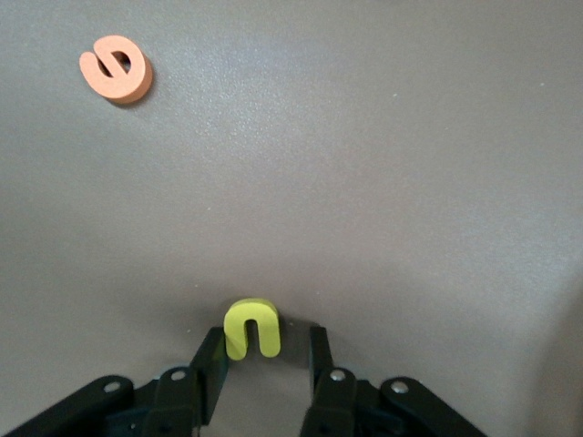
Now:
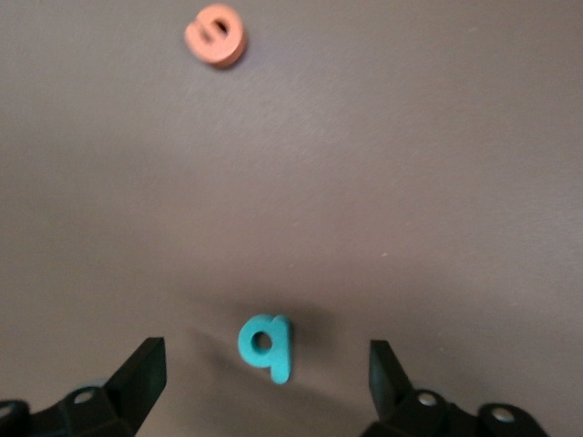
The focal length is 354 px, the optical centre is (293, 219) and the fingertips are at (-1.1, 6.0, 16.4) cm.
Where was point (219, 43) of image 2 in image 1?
[121, 78]
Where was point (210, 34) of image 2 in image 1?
[110, 67]
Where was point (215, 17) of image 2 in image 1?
[114, 50]
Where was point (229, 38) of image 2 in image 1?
[131, 73]
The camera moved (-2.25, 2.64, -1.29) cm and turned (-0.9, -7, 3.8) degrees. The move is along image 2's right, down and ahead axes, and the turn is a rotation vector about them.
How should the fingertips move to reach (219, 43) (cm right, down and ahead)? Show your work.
Match in image 1: (121, 78)
Lens distortion: small
Corrected for the turn = (121, 78) rotated by (0.9, 7, -3.8) degrees = (162, 89)
Shift in x = 162 - 219 = -57 px
Pixels from centre = 162 - 293 = -131 px
Depth = (focal length × move right - pixels from centre × move ahead) / shift = (354 × (-2.25) - (-131) × (-1.29)) / (-57) = (-796.5 - 168.99) / (-57) = -965.49 / (-57) = 16.9 cm
Right of the camera = (x - centre x) × depth / focal length = (219 - 293) × 16.9 / 354 = -3.5 cm
Down from the camera = (y - centre y) × depth / focal length = (43 - 219) × 16.9 / 354 = -8.4 cm
Offset = (right, down, depth) - fingertips = (-3.5, -8.4, 16.9) - (-1.1, 6.0, 16.4) = (-2.4, -14.4, 0.5) cm
Is that point where the fingertips would close? no
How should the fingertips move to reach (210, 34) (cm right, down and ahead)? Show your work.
Match in image 1: (110, 67)
Lens distortion: small
Corrected for the turn = (110, 67) rotated by (0.9, 7, -3.8) degrees = (152, 79)
Shift in x = 152 - 210 = -58 px
Pixels from centre = 152 - 293 = -141 px
Depth = (focal length × move right - pixels from centre × move ahead) / shift = (354 × (-2.25) - (-141) × (-1.29)) / (-58) = (-796.5 - 181.89) / (-58) = -978.39 / (-58) = 16.9 cm
Right of the camera ≈ -4.0 cm
Down from the camera ≈ -9.0 cm
Offset = (right, down, depth) - fingertips = (-4.0, -9.0, 16.9) - (-1.1, 6.0, 16.4) = (-2.9, -15.0, 0.5) cm
Is that point where the fingertips would close? no
